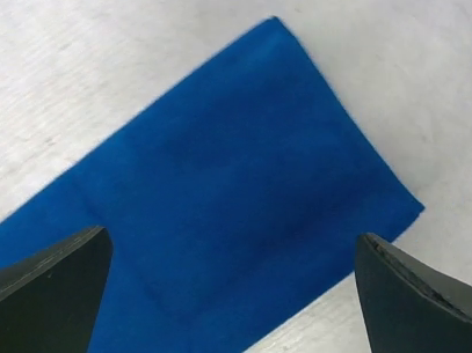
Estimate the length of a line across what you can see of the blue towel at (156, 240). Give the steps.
Actual size ~ 15.5 cm
Edges: (89, 154), (242, 351)
Size in the image = sqrt((242 - 89)**2 + (351 - 154)**2) = 249 px
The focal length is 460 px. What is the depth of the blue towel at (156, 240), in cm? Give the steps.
Depth = focal length * actual size / size in the image = 460 * 15.5 / 249 = 28.6 cm
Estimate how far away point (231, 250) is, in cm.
27.8
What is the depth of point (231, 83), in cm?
27.4
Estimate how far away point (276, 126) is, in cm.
27.4
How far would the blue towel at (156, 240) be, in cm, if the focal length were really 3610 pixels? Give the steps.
Depth = focal length * actual size / size in the image = 3610 * 15.5 / 249 = 224.7 cm
